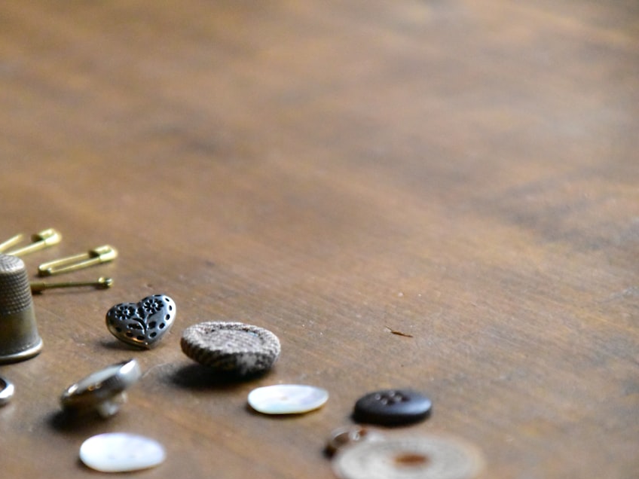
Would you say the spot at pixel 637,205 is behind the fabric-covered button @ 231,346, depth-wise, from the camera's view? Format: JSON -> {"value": true}
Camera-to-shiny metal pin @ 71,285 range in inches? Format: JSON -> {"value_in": 15.3}
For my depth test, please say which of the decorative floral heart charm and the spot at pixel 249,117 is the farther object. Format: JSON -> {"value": "spot at pixel 249,117"}
